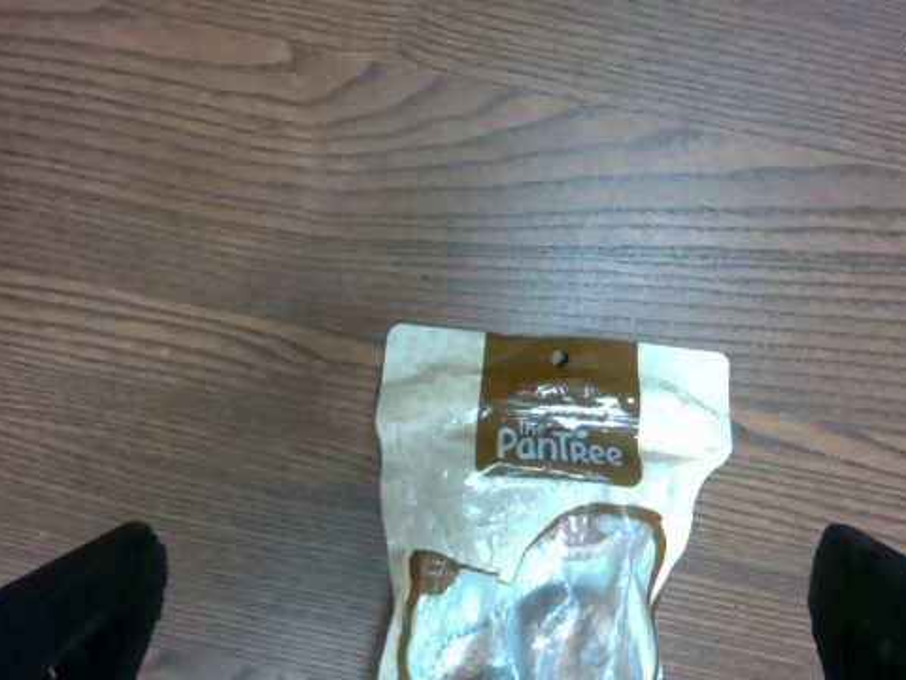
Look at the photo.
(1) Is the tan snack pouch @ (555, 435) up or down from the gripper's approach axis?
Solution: down
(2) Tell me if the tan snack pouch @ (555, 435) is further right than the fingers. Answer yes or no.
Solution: yes
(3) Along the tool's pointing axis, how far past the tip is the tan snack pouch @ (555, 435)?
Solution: 14.5 cm
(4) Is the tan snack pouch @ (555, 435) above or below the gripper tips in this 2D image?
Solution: above
